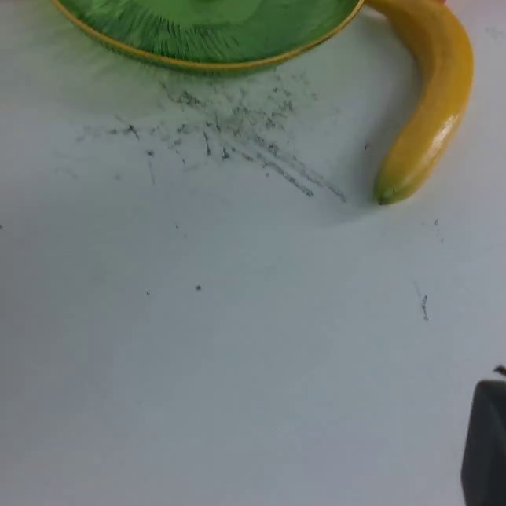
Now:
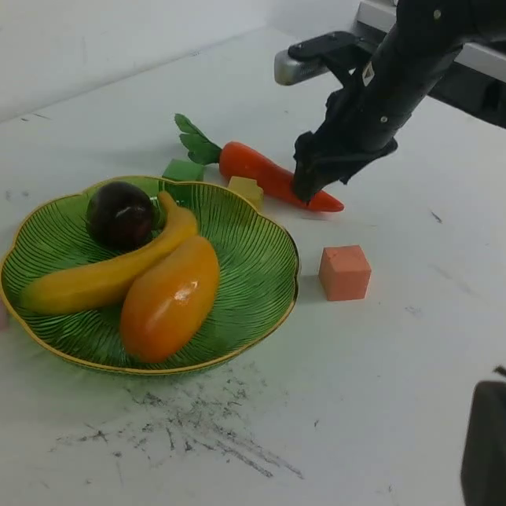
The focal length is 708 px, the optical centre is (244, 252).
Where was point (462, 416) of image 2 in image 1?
out of view
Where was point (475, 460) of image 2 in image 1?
on the gripper
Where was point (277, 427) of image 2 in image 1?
[324, 146]
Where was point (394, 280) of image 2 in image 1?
out of view
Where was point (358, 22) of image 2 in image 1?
out of view
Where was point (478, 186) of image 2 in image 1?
out of view
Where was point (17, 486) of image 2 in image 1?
[40, 171]
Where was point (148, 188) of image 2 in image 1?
out of view
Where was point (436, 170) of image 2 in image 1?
out of view
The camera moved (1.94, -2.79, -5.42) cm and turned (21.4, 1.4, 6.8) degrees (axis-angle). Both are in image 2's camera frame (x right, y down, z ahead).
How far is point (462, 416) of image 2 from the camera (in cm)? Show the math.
Match in image 1: out of view, so can't triangulate
Depth ~ 54.9 cm
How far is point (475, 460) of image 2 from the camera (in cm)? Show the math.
Match in image 1: it moves with the camera, so can't triangulate
Depth ~ 11.1 cm
